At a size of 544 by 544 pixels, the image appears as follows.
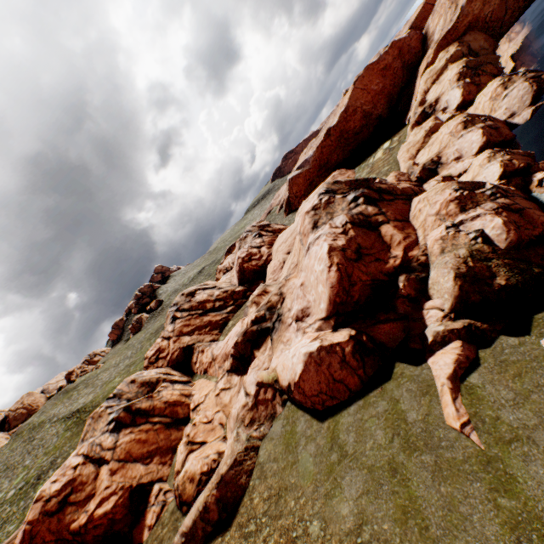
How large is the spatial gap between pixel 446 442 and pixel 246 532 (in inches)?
404

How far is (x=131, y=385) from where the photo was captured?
2795cm

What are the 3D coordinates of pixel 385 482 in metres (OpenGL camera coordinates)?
(4.30, -7.97, -10.30)

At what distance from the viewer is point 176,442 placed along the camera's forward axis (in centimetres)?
2288

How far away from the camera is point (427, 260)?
15.3 m

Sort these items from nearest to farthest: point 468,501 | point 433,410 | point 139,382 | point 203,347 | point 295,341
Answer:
point 468,501
point 433,410
point 295,341
point 139,382
point 203,347

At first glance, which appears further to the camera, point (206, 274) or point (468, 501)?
point (206, 274)

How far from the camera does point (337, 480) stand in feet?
38.2

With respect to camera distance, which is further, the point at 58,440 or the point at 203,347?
the point at 58,440

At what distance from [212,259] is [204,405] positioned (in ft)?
196

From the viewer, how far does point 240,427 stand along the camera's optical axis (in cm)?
1758

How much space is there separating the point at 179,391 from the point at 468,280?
25839mm

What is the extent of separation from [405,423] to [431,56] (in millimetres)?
44530

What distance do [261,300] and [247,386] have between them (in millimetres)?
10974

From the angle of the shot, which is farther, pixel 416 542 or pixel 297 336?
pixel 297 336

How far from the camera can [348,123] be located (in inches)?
1927

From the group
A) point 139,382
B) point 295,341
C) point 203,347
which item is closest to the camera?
point 295,341

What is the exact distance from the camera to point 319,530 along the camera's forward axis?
10.8 m

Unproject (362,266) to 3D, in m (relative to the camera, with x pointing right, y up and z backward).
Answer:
(5.40, 0.33, -16.23)

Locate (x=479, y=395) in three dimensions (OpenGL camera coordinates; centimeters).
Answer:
(769, -458, -1006)

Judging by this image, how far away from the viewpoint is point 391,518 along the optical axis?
942cm

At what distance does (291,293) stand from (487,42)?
38875mm

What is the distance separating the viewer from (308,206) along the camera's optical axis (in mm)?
24828
